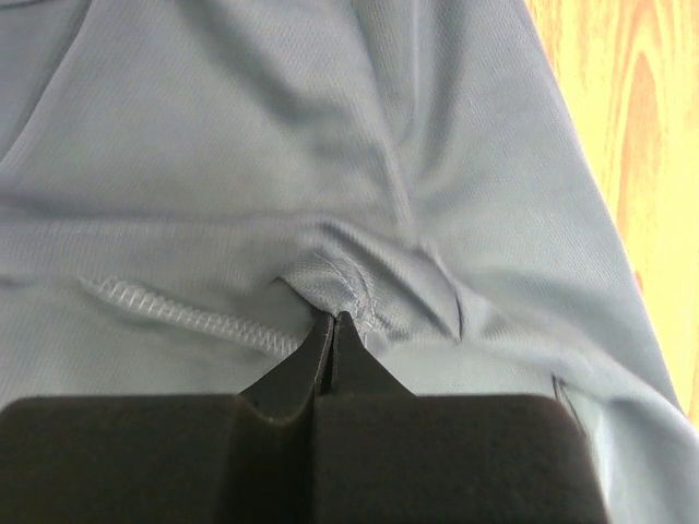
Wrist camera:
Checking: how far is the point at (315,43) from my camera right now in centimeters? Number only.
13.4
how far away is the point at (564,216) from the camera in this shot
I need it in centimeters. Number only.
16.8
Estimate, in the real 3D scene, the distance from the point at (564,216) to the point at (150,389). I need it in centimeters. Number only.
16.8
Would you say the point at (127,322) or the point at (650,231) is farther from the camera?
point at (650,231)
